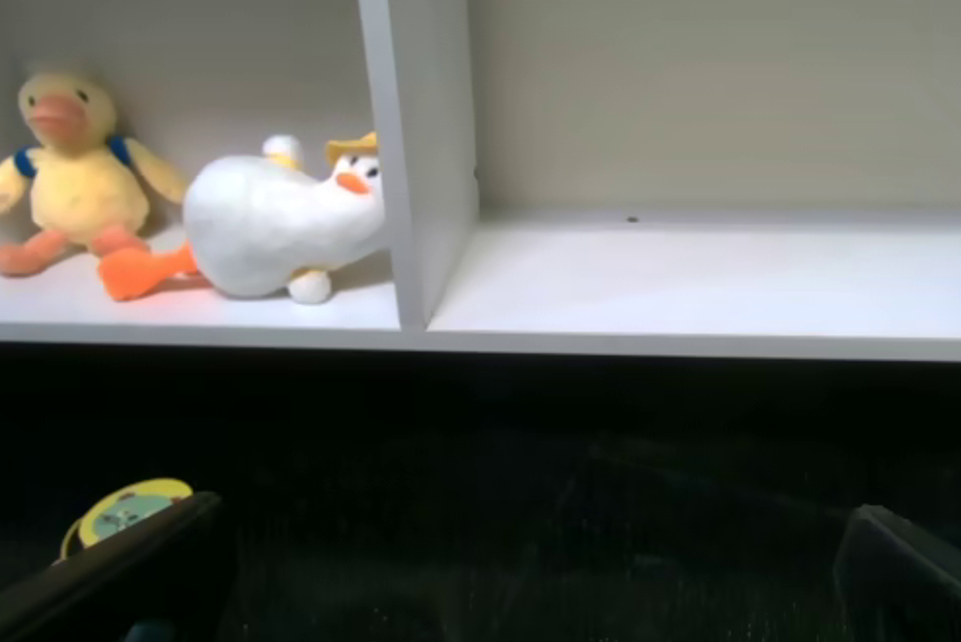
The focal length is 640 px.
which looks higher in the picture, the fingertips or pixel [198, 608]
the fingertips
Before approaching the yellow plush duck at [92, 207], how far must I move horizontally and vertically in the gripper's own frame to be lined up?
28.8 centimeters left; 5.7 centimeters down
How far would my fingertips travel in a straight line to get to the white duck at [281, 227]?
28.0 centimeters
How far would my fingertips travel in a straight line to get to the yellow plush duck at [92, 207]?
42.5 centimeters
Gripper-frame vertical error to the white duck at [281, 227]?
4.4 centimeters down
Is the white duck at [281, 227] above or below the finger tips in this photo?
above
